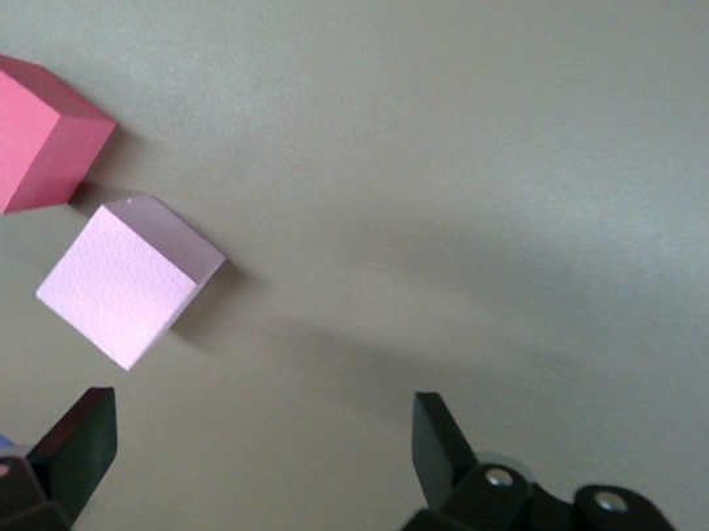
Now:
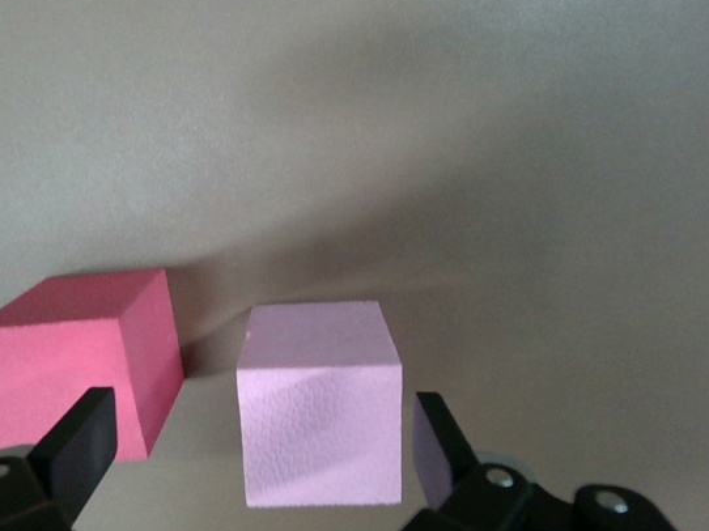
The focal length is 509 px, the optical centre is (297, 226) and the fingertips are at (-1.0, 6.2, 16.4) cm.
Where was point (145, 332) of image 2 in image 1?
[69, 144]
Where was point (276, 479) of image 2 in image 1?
[67, 292]
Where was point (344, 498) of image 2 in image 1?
[96, 339]
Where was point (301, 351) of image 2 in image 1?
[151, 232]
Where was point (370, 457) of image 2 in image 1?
[133, 326]
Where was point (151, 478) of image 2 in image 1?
out of view
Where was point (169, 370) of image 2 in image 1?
[61, 185]
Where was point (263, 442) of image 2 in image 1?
[79, 263]
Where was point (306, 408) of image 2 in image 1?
[121, 262]
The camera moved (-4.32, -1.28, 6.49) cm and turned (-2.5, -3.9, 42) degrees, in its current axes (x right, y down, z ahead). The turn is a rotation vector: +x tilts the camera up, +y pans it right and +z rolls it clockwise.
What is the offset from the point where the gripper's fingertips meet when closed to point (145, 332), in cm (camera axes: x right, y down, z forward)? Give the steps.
Same point in image 1: (69, 144)
Lens distortion: small
Corrected for the turn = (69, 144) rotated by (2.5, 3.9, -42) degrees = (103, 283)
Disparity in y = 283 − 332 = -49 px
Pixels from centre = 283 − 226 = 57 px
Depth = (focal length × move down − pixels from centre × move ahead) ÷ disparity = (509 × (-1.28) − 57 × 6.49) ÷ (-49) = (-651.52 − 369.93) ÷ (-49) = -1021.45 ÷ (-49) = 20.8 cm
Right of the camera = (x − centre x) × depth ÷ focal length = (145 − 297) × 20.8 ÷ 509 = -6.2 cm
Down from the camera = (y − centre y) × depth ÷ focal length = (332 − 226) × 20.8 ÷ 509 = 4.3 cm
Offset = (right, down, depth) − fingertips = (-6.2, 4.3, 20.8) − (-1.0, 6.2, 16.4) = (-5.2, -1.9, 4.4) cm
Between the fingers? no
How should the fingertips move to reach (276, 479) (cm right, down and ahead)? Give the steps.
Same point in image 1: (67, 292)
Lens distortion: small
Corrected for the turn = (67, 292) rotated by (2.5, 3.9, -42) degrees = (198, 390)
Disparity in y = 390 − 479 = -89 px
Pixels from centre = 390 − 226 = 164 px
Depth = (focal length × move down − pixels from centre × move ahead) ÷ disparity = (509 × (-1.28) − 164 × 6.49) ÷ (-89) = (-651.52 − 1064.36) ÷ (-89) = -1715.88 ÷ (-89) = 19.3 cm
Right of the camera = (x − centre x) × depth ÷ focal length = (276 − 297) × 19.3 ÷ 509 = -0.8 cm
Down from the camera = (y − centre y) × depth ÷ focal length = (479 − 226) × 19.3 ÷ 509 = 9.6 cm
Offset = (right, down, depth) − fingertips = (-0.8, 9.6, 19.3) − (-1.0, 6.2, 16.4) = (0.2, 3.4, 2.9) cm
Between the fingers? no
